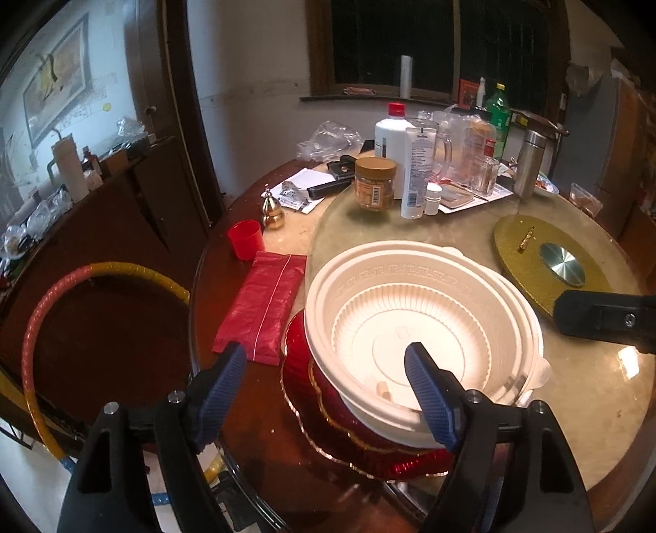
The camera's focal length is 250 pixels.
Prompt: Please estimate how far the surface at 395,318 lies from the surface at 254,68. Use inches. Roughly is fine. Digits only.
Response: 66

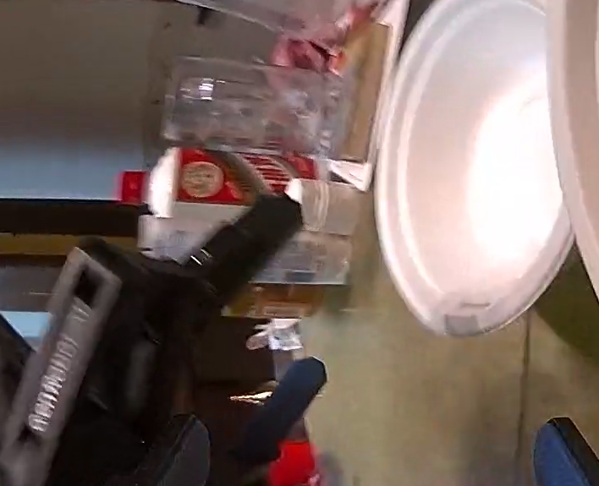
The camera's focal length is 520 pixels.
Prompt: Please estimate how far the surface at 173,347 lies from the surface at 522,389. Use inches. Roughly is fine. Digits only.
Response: 7

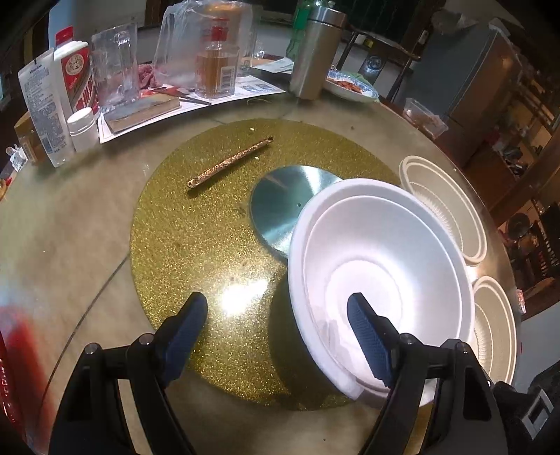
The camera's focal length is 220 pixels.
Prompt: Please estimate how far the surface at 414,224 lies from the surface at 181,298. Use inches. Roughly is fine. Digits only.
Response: 7

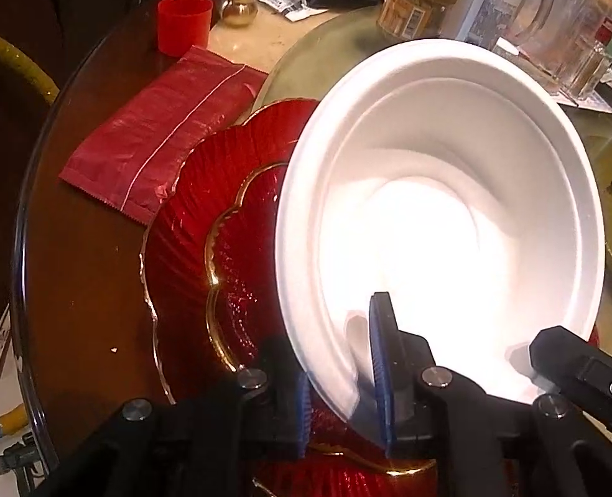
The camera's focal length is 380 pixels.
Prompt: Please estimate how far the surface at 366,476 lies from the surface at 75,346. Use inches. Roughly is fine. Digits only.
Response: 6

